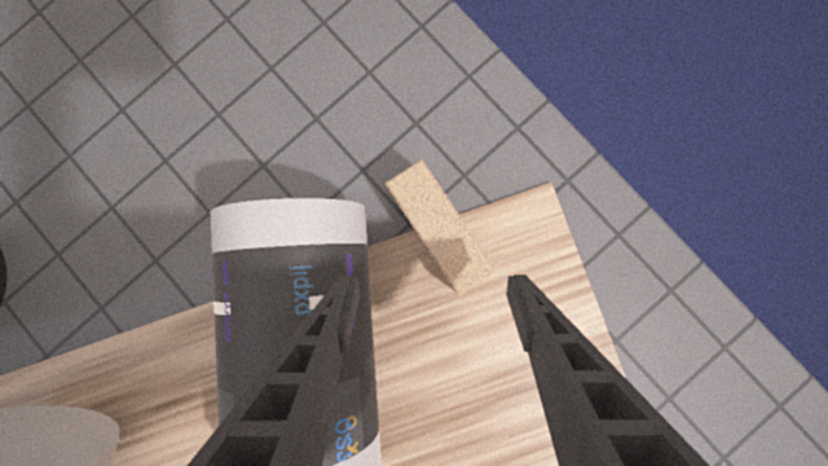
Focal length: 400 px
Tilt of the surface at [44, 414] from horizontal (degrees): 90
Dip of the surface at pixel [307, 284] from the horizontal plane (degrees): 26
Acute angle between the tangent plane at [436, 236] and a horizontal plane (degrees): 0
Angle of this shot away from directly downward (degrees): 4
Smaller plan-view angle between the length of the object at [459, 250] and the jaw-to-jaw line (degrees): 58
